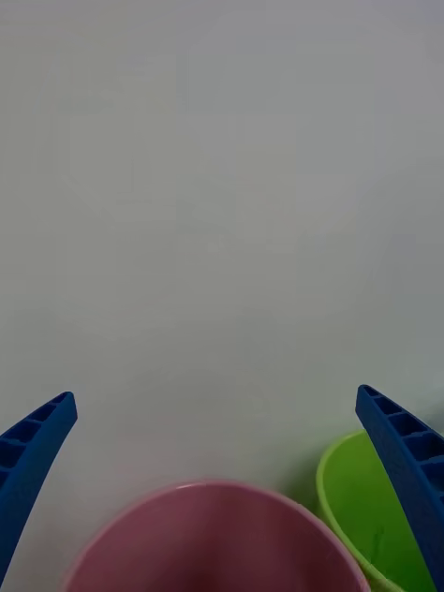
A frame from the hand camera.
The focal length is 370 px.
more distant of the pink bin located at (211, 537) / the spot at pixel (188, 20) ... pink bin located at (211, 537)
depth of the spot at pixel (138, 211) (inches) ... 8.7
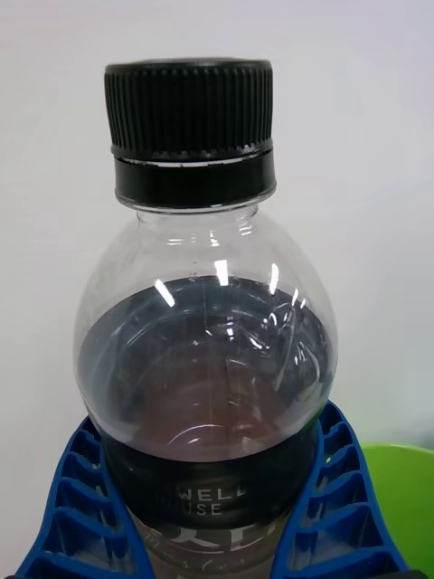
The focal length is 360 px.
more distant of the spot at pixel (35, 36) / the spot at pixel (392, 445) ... spot at pixel (392, 445)
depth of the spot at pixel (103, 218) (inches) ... 10.0
